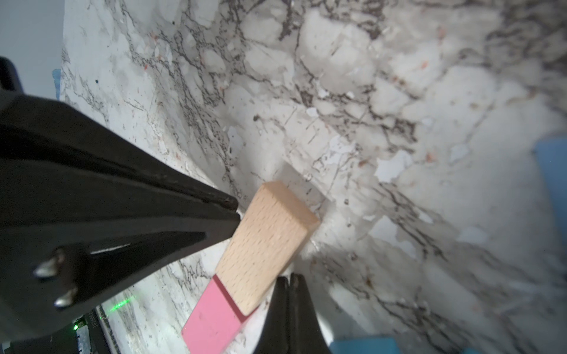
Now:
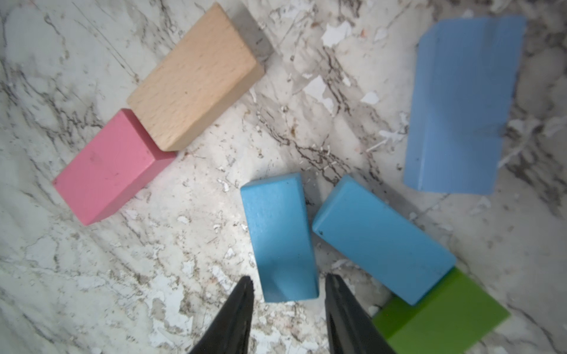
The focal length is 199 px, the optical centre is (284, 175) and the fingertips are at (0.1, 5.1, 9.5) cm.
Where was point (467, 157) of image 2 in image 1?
out of view
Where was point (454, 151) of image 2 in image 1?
out of view
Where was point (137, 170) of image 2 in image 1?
[229, 332]
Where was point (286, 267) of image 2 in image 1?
out of view
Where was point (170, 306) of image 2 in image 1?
out of view
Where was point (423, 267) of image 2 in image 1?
out of view
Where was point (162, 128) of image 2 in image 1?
[241, 295]
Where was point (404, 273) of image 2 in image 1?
out of view
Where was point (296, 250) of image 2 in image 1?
out of view
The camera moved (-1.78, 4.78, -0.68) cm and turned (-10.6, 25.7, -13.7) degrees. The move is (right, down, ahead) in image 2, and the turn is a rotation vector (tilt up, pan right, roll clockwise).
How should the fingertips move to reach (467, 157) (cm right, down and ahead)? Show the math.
In image 1: out of view, so can't triangulate
Estimated depth ≈ 7.9 cm
Right of the camera = (x − centre x) × depth ÷ focal length = (467 − 284) × 7.9 ÷ 199 = 7.3 cm
Down from the camera = (y − centre y) × depth ÷ focal length = (157 − 175) × 7.9 ÷ 199 = -0.7 cm
Offset = (right, down, depth) − fingertips = (7.3, -0.7, 7.9) − (0.1, 5.1, 9.5) = (7.2, -5.8, -1.6) cm
Is that point where the fingertips would close? no
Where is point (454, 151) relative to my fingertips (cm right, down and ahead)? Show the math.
In image 1: out of view, so can't triangulate
Estimated depth ≈ 7.9 cm
Right of the camera = (x − centre x) × depth ÷ focal length = (454 − 284) × 7.9 ÷ 199 = 6.7 cm
Down from the camera = (y − centre y) × depth ÷ focal length = (151 − 175) × 7.9 ÷ 199 = -1.0 cm
Offset = (right, down, depth) − fingertips = (6.7, -1.0, 7.9) − (0.1, 5.1, 9.5) = (6.6, -6.1, -1.6) cm
Is that point where the fingertips would close? no
